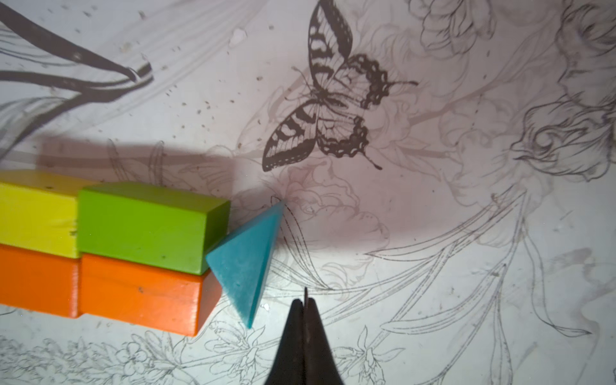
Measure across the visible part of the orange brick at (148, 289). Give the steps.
Real size ~ 2.9 cm
Edges: (144, 326), (152, 266)
Size in pixels = sqrt((152 - 144)**2 + (326 - 266)**2) = 61 px
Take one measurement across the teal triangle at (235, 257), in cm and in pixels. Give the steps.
Real size ~ 2.9 cm
Edges: (210, 251), (269, 265)
Size in pixels = sqrt((269 - 210)**2 + (265 - 251)**2) = 61 px
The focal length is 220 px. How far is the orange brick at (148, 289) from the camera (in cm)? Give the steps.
Distance = focal length * real size / size in pixels = 220 * 2.9 / 61 = 10.5 cm
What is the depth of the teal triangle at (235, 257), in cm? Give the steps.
Distance = focal length * real size / size in pixels = 220 * 2.9 / 61 = 10.5 cm
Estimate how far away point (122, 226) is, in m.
0.100
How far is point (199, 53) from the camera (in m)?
0.119
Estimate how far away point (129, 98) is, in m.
0.123
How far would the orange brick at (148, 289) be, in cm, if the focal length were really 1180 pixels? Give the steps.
Distance = focal length * real size / size in pixels = 1180 * 2.9 / 61 = 56.1 cm
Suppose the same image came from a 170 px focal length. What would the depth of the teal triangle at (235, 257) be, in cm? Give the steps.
Distance = focal length * real size / size in pixels = 170 * 2.9 / 61 = 8.1 cm
